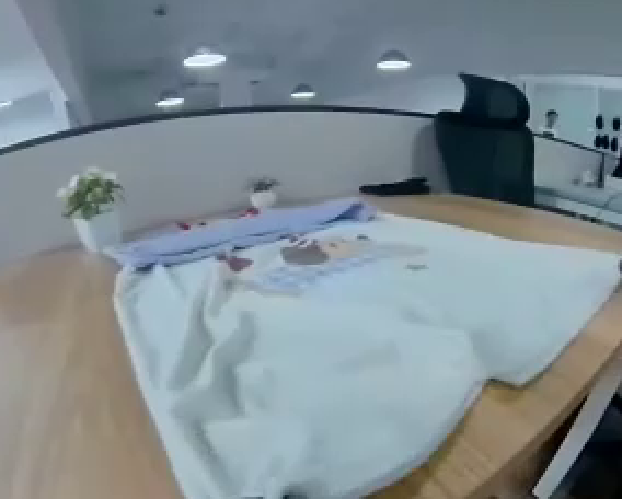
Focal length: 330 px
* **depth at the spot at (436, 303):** 26.0 centimetres
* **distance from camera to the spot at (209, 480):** 10.9 centimetres
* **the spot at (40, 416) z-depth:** 14.0 centimetres
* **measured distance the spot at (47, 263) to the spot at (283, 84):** 709.4 centimetres
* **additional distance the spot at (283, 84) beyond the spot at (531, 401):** 658.9 centimetres
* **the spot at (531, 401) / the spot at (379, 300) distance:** 13.5 centimetres
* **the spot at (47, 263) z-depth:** 51.2 centimetres
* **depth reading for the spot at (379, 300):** 26.7 centimetres
